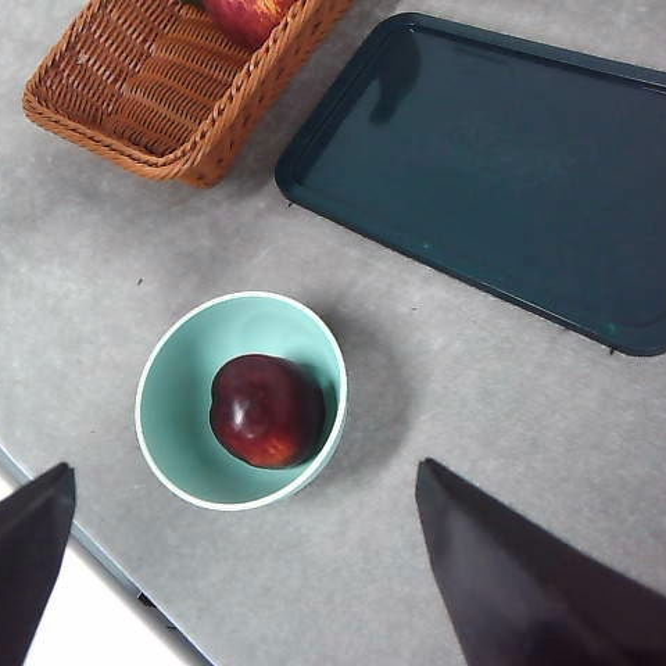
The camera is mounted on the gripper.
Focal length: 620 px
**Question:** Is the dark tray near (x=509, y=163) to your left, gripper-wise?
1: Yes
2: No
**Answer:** 2

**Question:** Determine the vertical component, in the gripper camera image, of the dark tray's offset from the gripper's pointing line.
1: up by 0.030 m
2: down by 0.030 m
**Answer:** 1

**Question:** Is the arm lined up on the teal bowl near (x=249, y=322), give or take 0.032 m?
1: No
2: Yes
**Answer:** 1

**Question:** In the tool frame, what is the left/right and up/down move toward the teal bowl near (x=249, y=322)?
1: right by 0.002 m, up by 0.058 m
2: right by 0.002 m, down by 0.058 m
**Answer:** 2

